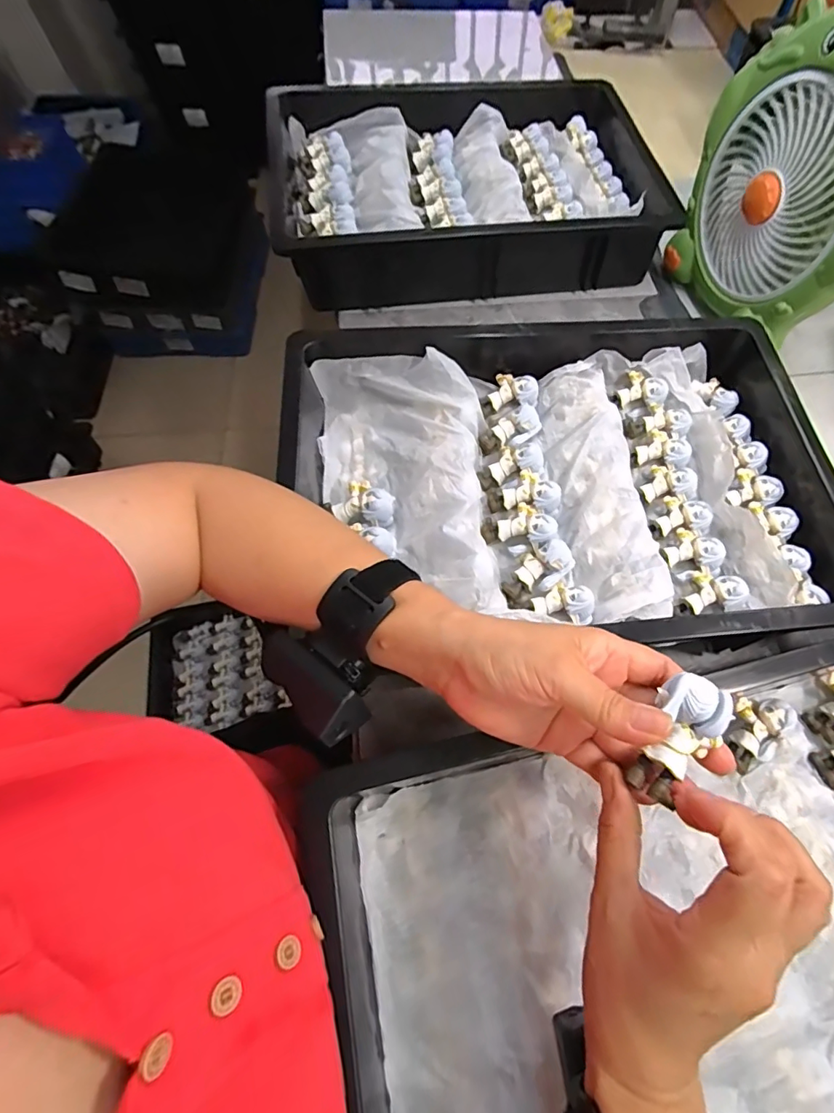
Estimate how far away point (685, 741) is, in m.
0.22
